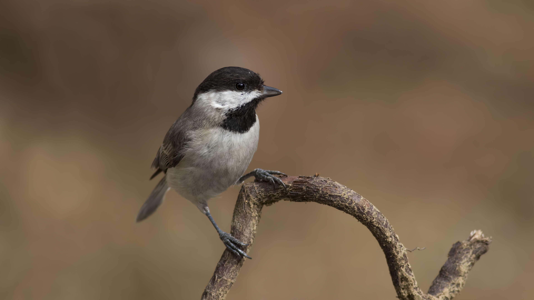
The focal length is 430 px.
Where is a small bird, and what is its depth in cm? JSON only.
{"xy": [213, 145], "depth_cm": 19.4}
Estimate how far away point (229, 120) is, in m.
0.20
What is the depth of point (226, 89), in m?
0.20
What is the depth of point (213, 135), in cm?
19.5
